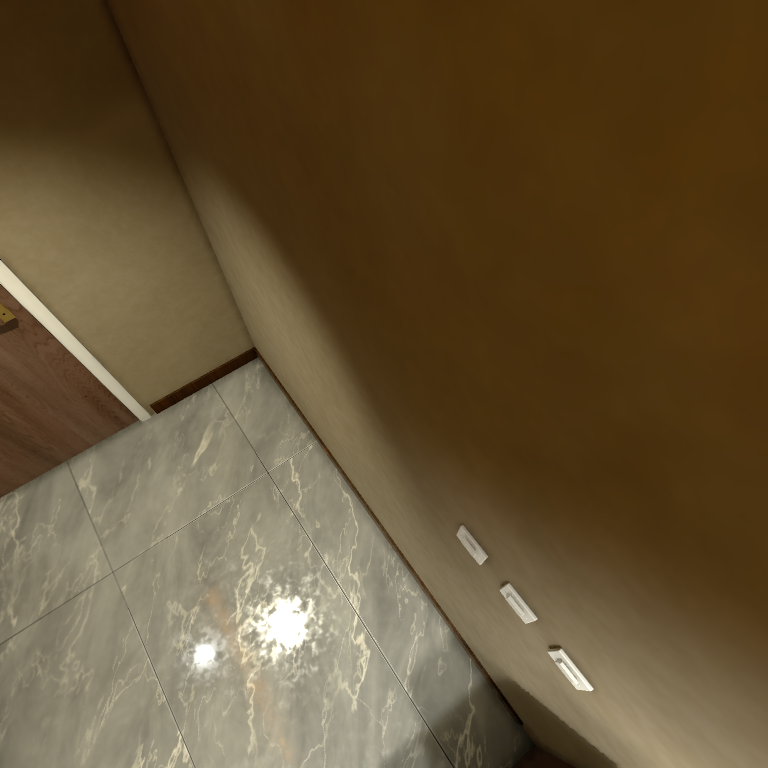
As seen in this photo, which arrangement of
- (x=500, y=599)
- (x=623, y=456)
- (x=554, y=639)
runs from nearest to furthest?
(x=623, y=456)
(x=554, y=639)
(x=500, y=599)

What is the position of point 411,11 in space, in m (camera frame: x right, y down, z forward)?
(0.023, -0.310, 0.410)

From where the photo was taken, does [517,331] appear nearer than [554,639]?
Yes

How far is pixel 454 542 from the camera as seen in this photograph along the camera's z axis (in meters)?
1.26

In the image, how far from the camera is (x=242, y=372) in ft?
9.04

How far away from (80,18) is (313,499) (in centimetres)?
193.1

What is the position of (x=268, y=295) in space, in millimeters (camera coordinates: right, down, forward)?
(-376, -288, 1605)

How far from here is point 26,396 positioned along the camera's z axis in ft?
6.80

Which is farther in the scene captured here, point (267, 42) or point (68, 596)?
point (68, 596)

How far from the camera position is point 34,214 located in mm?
1582

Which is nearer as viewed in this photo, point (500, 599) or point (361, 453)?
point (500, 599)

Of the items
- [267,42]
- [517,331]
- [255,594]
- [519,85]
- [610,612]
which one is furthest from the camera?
[255,594]

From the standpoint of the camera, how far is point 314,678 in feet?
6.62

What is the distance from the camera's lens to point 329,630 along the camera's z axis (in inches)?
82.87

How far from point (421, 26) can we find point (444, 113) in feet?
0.22

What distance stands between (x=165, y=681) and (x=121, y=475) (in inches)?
38.42

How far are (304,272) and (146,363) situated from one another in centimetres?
156.6

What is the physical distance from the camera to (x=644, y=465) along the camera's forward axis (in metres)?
0.47

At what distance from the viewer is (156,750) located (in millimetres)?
1906

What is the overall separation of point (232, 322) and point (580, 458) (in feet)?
7.24

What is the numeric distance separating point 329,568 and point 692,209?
2.19m

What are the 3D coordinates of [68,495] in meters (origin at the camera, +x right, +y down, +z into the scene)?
(-1.548, 0.547, 2.416)

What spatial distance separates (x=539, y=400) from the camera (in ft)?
1.85
